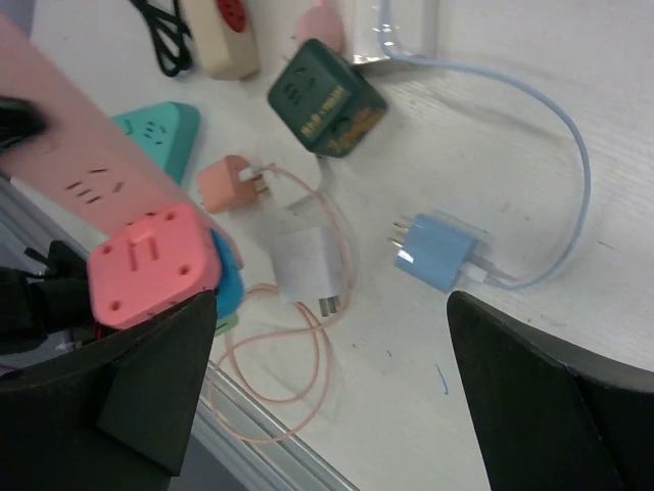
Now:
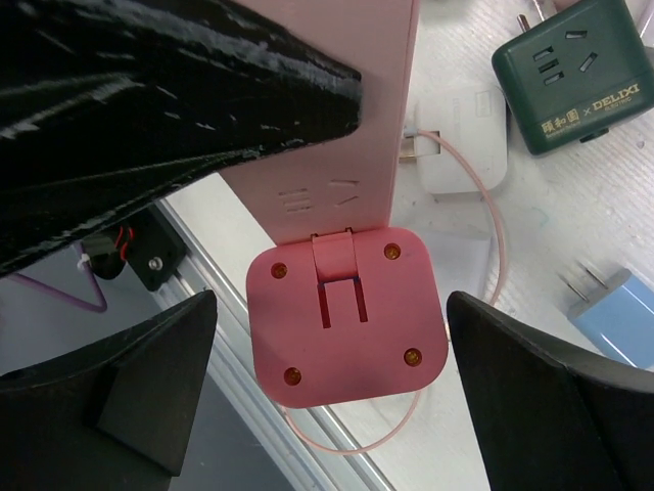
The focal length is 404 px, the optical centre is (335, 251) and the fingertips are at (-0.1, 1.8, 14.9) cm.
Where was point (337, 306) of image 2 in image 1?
[140, 255]
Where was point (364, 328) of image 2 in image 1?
[156, 263]
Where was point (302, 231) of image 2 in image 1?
[120, 224]
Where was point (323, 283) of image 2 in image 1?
[132, 247]
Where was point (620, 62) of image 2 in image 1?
[328, 77]
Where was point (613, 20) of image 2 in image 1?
[317, 55]
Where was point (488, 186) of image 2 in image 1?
[314, 188]
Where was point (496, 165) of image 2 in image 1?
[314, 172]
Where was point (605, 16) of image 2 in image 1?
[312, 55]
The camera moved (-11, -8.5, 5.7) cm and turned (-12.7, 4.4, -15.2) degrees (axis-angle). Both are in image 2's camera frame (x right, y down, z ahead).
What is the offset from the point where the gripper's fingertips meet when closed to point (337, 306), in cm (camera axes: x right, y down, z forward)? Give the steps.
In image 1: (140, 255)
Lens distortion: small
Without the rotation = (140, 255) rotated by (12.7, -4.4, 15.2) degrees = (111, 103)
Disparity in x = 111 - 337 = -226 px
Pixels from centre = 111 - 335 = -224 px
Depth = (focal length * move right - pixels from centre * move ahead) / disparity = (404 * (-11) - (-224) * 5.7) / (-226) = (-4444 - (-1276.8)) / (-226) = -3167.2 / (-226) = 14.0 cm
Right of the camera = (x - centre x) * depth / focal length = (337 - 335) * 14.0 / 404 = 0.1 cm
Down from the camera = (y - centre y) * depth / focal length = (306 - 251) * 14.0 / 404 = 1.9 cm
Offset = (right, down, depth) - fingertips = (0.1, 1.9, 14.0) - (-0.1, 1.8, 14.9) = (0.2, 0.1, -0.9) cm
Would closing now pinch that exact spot? yes
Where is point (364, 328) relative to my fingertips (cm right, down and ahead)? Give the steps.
In image 1: (156, 263)
Lens distortion: small
Without the rotation = (156, 263) rotated by (12.7, -4.4, 15.2) degrees = (127, 116)
Disparity in x = 127 - 364 = -237 px
Pixels from centre = 127 - 335 = -208 px
Depth = (focal length * move right - pixels from centre * move ahead) / disparity = (404 * (-11) - (-208) * 5.7) / (-237) = (-4444 - (-1185.6)) / (-237) = -3258.4 / (-237) = 13.7 cm
Right of the camera = (x - centre x) * depth / focal length = (364 - 335) * 13.7 / 404 = 1.0 cm
Down from the camera = (y - centre y) * depth / focal length = (328 - 251) * 13.7 / 404 = 2.6 cm
Offset = (right, down, depth) - fingertips = (1.0, 2.6, 13.7) - (-0.1, 1.8, 14.9) = (1.1, 0.8, -1.2) cm
Would closing now pinch that exact spot? yes
